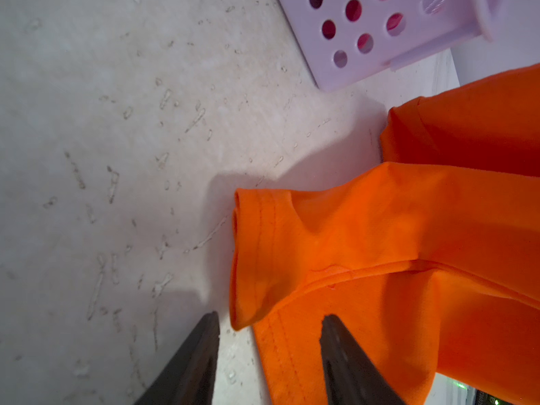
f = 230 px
The cloth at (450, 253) has a depth from the camera of 13.1 centimeters.
Lining the jaws up with the cloth requires a translation of 10.1 centimeters to the right and 0.2 centimeters up.
